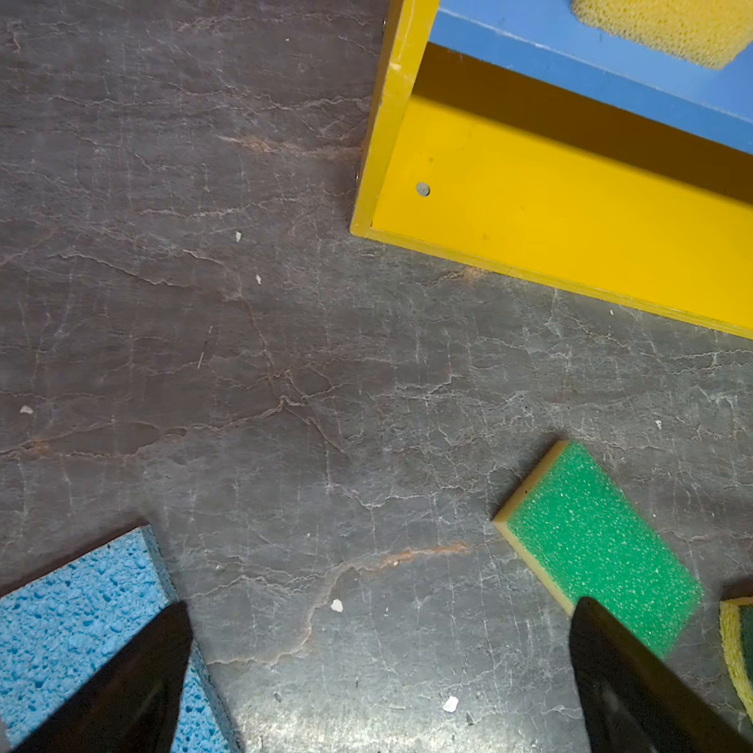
Weighing the yellow bottom board seen at [573, 195] against the blue foam sponge seen at [51, 632] for camera distance, the nearer is the blue foam sponge.
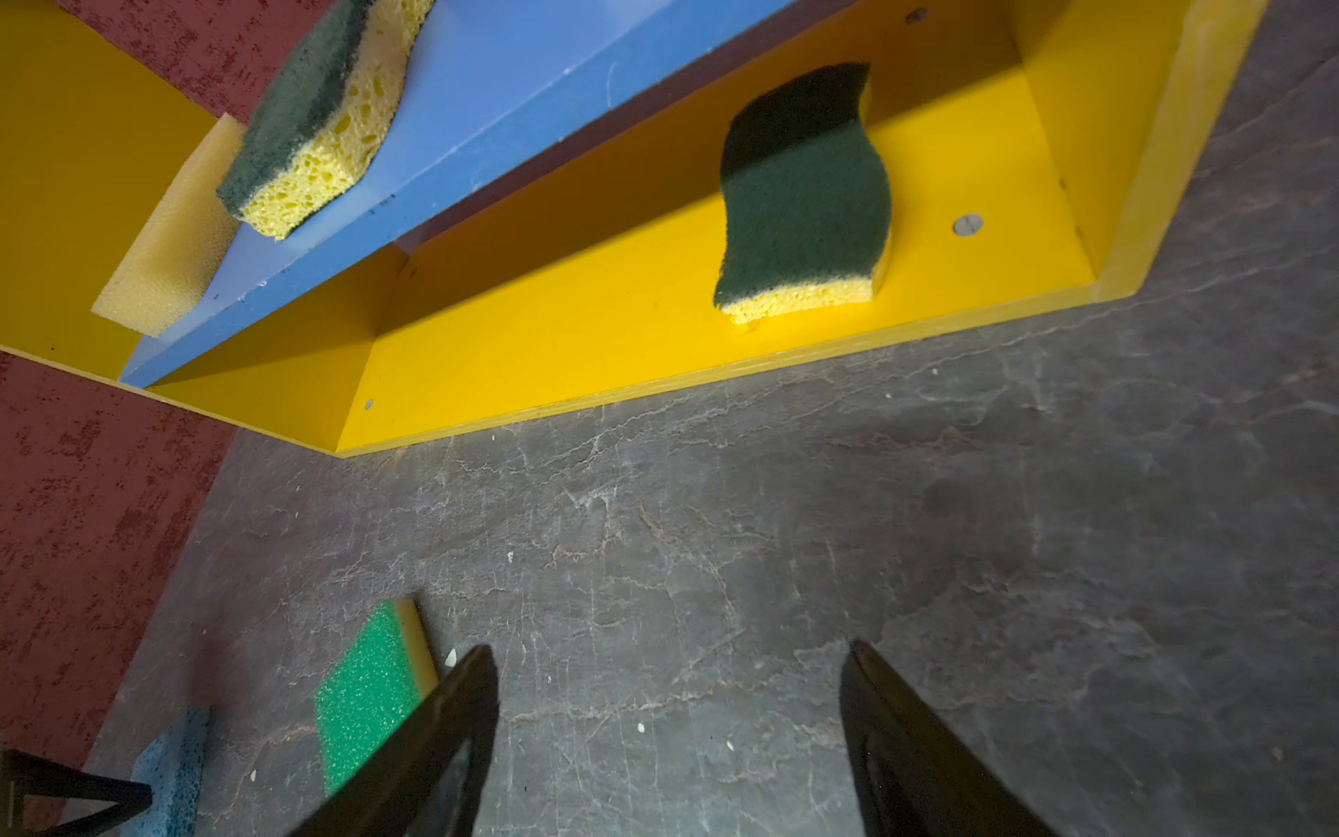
Weighing the light blue sponge seen at [169, 765] against the dark green wavy-edged foam sponge seen at [806, 193] for camera distance, the nearer is the dark green wavy-edged foam sponge.
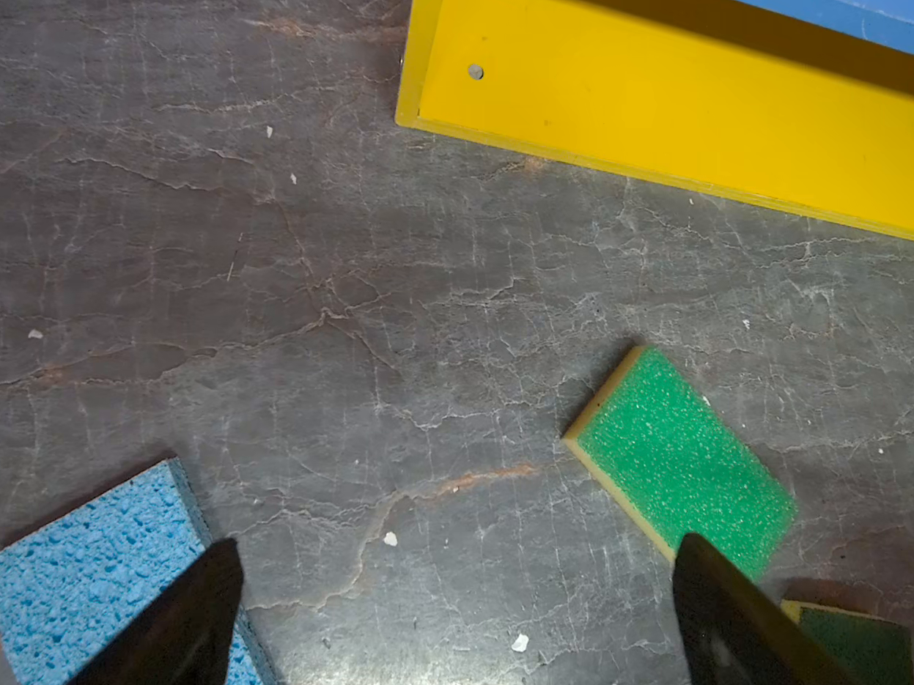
Weighing the bright green sponge seen at [650, 440] against the light blue sponge seen at [74, 581] for camera distance, the nearer is the light blue sponge.
